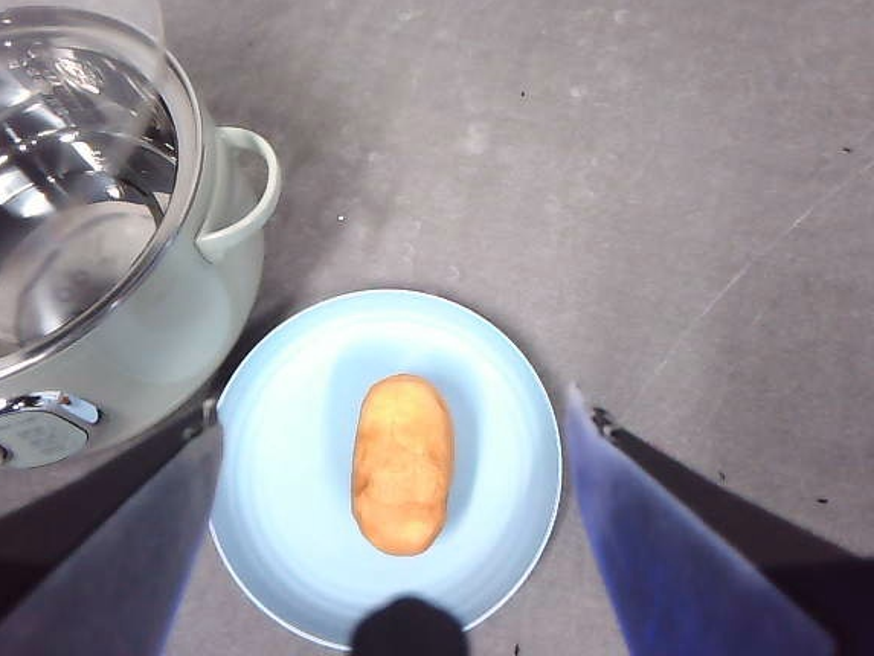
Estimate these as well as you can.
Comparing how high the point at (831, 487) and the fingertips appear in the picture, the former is lower.
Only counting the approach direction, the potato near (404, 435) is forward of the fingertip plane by 18.5 cm.
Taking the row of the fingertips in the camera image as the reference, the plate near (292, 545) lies below it.
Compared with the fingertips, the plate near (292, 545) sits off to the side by 5.8 cm left.
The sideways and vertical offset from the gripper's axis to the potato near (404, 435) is 0.4 cm right and 12.5 cm down.
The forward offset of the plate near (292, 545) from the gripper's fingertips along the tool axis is 19.0 cm.
